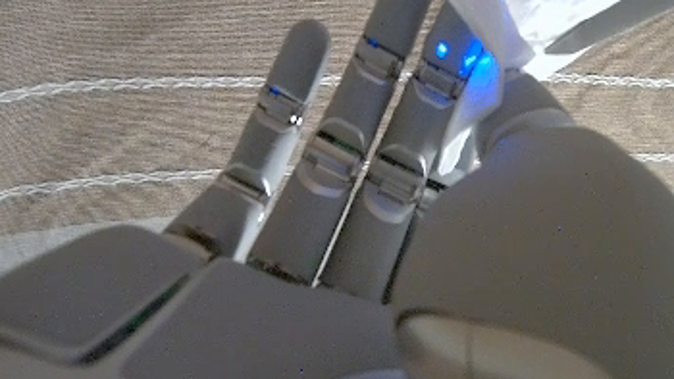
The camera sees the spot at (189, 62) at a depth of 49.7 centimeters.
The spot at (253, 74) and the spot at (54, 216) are 28.2 centimeters apart.
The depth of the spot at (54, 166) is 53.7 centimeters.
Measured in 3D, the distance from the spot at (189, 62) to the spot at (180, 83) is 2.5 centimeters.
